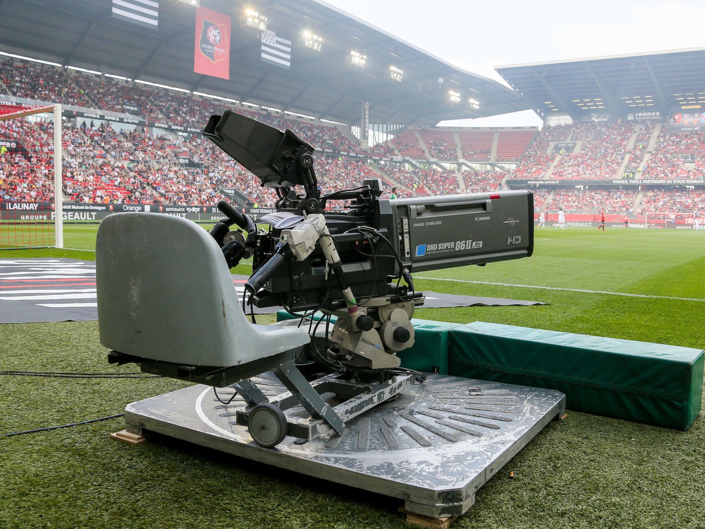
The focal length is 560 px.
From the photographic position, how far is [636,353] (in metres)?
3.10

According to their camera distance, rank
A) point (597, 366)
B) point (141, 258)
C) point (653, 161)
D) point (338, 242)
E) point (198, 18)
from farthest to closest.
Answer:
1. point (653, 161)
2. point (198, 18)
3. point (597, 366)
4. point (338, 242)
5. point (141, 258)

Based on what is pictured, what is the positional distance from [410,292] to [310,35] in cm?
3566

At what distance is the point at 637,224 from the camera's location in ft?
148

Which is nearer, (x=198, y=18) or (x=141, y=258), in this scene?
(x=141, y=258)

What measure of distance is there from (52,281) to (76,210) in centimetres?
1819

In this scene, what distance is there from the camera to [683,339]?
5433 mm

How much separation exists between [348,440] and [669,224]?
48.5 meters

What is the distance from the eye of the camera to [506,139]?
6374 centimetres

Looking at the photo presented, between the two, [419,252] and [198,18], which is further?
[198,18]

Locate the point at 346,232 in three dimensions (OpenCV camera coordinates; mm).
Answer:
(-28, -158, 2766)

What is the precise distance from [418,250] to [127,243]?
1525 mm

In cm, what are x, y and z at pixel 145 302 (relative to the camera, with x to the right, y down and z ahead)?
(-75, 14, 202)

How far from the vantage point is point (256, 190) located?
3896 cm

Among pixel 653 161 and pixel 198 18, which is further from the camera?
pixel 653 161

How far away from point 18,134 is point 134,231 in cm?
3131

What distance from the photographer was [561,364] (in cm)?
330

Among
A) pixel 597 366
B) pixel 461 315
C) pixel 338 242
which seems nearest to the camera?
pixel 338 242

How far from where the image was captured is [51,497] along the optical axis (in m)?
2.19

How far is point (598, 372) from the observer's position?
3210 mm

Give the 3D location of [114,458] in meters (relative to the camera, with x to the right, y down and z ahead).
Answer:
(-1.11, 0.90, 2.60)

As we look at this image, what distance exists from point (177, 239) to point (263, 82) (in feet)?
137

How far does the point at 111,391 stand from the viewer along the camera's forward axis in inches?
143
